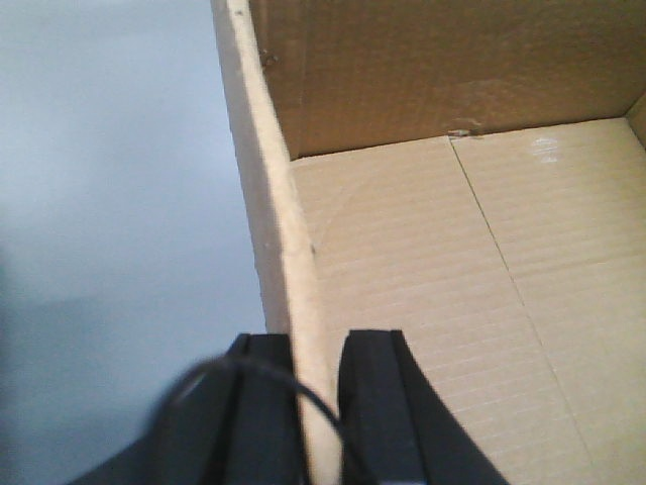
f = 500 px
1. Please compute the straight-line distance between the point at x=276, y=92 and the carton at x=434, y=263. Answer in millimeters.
145 mm.
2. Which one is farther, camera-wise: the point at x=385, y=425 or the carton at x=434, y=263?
The carton at x=434, y=263.
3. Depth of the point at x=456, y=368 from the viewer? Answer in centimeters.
28.7 cm.
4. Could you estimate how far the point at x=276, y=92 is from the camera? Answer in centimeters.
28.6 cm.
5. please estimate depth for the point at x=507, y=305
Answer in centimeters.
30.9 cm.
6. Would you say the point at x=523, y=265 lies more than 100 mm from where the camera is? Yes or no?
Yes.
